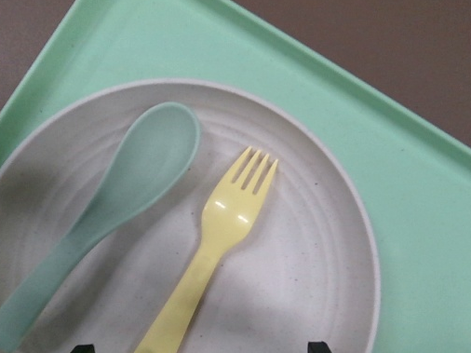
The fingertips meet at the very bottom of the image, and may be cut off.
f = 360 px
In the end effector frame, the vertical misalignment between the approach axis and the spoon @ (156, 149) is 3.7 inches up.
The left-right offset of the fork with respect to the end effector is 0.6 inches right.
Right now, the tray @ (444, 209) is 5.8 inches from the gripper tips.
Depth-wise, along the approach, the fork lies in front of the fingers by 1.0 inches.
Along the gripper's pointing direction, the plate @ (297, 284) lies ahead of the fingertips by 1.2 inches.
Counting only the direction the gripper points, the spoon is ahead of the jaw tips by 1.2 inches.
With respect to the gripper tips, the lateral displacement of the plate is 1.9 inches right.
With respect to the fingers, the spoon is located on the left.
